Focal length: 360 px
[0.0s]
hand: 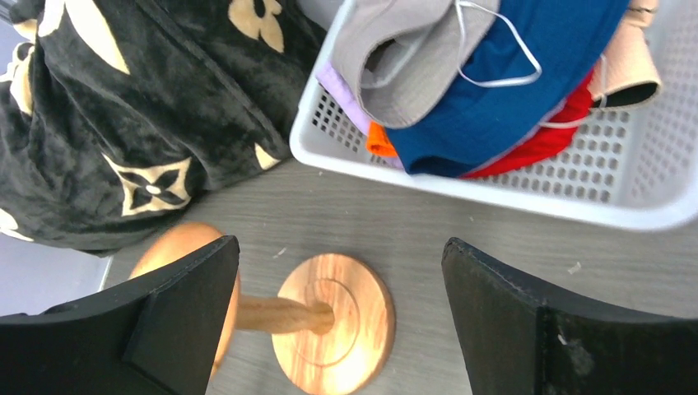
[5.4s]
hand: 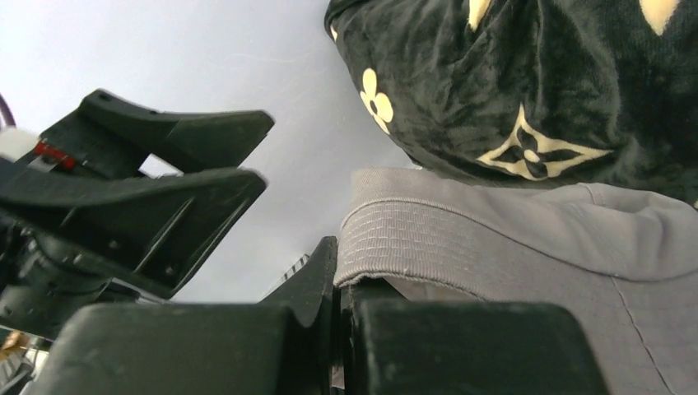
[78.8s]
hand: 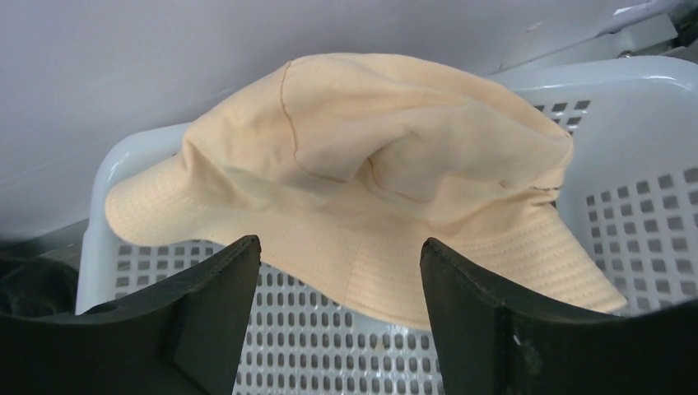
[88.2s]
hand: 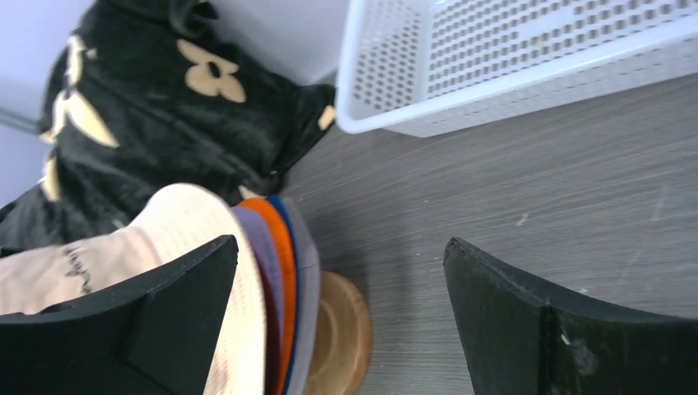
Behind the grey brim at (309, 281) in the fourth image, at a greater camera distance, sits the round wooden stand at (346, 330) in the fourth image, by 8 centimeters.
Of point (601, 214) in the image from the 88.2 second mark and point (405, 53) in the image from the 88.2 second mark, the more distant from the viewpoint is point (405, 53) in the image from the 88.2 second mark.
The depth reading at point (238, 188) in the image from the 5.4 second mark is 18 centimeters.
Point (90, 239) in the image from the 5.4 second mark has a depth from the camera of 17 centimeters.
